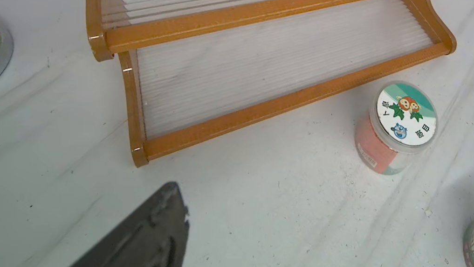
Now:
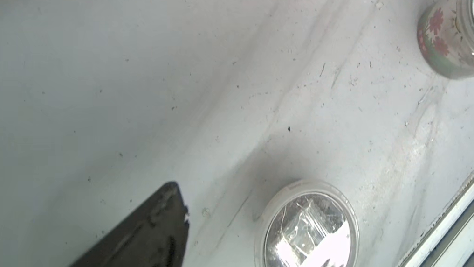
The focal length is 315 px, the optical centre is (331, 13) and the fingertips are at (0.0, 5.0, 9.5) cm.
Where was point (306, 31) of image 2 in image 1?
[367, 229]
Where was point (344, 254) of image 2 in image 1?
out of view
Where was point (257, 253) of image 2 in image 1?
out of view
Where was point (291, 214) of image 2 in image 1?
out of view
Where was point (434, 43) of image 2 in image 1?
out of view
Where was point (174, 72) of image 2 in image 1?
[261, 251]
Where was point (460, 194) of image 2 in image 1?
out of view
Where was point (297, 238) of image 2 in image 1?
out of view
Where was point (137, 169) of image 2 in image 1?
out of view
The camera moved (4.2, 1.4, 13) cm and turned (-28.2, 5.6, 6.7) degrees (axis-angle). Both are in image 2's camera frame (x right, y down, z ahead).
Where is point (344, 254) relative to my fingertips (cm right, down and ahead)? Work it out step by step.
Same point in image 1: out of view, so can't triangulate
Depth by eye ≈ 21.1 cm
Right of the camera ≈ 0.8 cm
Down from the camera ≈ 15.1 cm
From the fingertips = (right, down, depth) - fingertips = (0.8, 15.1, 21.1) - (0.0, 5.0, 9.5) = (0.8, 10.1, 11.6) cm
Is that point where the fingertips would close? no
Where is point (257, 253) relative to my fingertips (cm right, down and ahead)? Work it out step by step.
Same point in image 1: out of view, so can't triangulate
Depth by eye ≈ 19.8 cm
Right of the camera ≈ -4.7 cm
Down from the camera ≈ 14.1 cm
From the fingertips = (right, down, depth) - fingertips = (-4.7, 14.1, 19.8) - (0.0, 5.0, 9.5) = (-4.7, 9.1, 10.3) cm
Is that point where the fingertips would close? no
